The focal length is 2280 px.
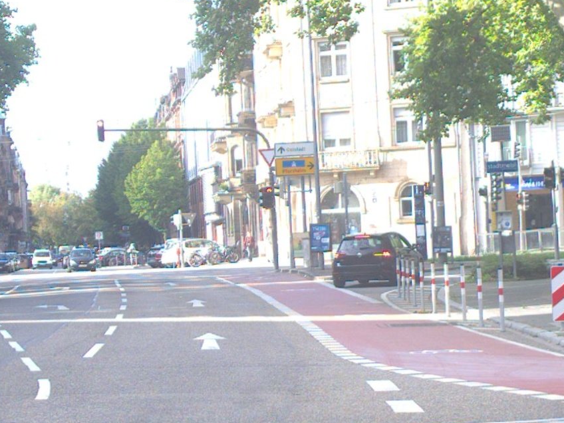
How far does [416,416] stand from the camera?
18.7m

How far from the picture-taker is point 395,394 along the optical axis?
21.5 m

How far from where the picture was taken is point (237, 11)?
4739cm

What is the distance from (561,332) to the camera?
1247 inches

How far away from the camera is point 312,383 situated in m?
23.3

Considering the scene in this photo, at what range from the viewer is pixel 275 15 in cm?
4816

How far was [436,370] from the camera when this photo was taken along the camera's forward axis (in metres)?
24.7

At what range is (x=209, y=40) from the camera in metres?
48.8

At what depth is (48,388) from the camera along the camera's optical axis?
75.7 ft

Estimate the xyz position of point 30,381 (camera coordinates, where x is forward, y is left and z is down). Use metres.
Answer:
(23.99, 2.65, 1.78)
